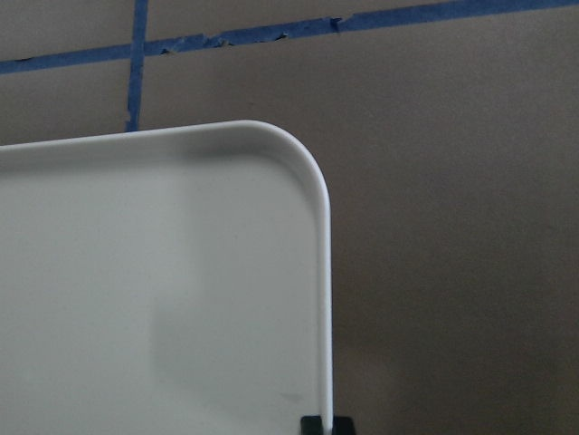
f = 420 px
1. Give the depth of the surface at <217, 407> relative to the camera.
19.5 cm
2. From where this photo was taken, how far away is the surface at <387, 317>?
20.9 cm
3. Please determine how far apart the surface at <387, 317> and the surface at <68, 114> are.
24.2 cm
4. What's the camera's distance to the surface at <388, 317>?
20.9 cm
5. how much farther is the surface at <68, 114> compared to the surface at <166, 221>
7.3 cm
